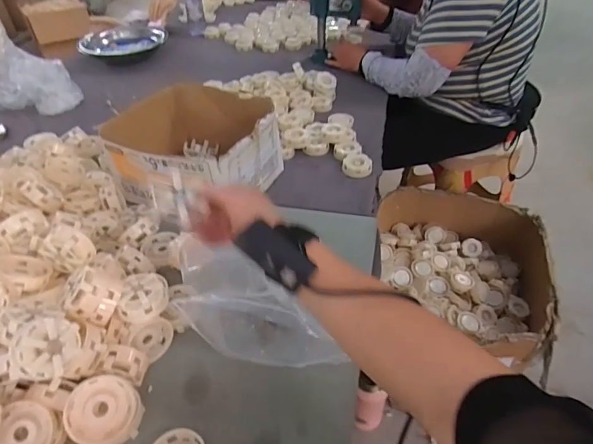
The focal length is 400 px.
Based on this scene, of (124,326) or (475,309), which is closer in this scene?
(124,326)

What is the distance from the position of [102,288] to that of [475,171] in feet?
3.955

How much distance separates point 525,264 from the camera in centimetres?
114.1

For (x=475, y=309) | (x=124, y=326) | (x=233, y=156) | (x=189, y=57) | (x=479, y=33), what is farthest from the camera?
(x=189, y=57)

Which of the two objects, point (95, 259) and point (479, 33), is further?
point (479, 33)

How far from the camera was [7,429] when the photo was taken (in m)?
0.448

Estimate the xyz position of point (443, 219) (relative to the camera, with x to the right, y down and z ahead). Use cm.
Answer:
(48.8, -1.0, 133.2)

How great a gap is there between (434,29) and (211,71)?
2.740 ft

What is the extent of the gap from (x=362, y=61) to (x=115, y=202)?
2.741 feet

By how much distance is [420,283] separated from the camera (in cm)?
116.8

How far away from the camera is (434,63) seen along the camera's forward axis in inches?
40.13

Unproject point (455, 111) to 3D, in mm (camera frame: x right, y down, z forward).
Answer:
(462, -322, 1165)

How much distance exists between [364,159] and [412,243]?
20.30 inches

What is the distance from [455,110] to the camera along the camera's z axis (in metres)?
1.166

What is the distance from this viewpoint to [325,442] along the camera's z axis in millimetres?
450

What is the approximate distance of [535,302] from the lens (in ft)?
3.593

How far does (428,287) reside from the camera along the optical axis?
1.152m

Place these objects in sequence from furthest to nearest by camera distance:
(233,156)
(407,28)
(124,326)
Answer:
(407,28) → (233,156) → (124,326)

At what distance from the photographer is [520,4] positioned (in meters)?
0.981

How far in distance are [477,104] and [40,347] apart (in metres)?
1.137

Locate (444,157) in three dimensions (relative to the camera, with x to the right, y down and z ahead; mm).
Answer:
(489, -211, 1325)

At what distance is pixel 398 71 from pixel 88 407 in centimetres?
103.4

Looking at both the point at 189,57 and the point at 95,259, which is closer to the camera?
the point at 95,259
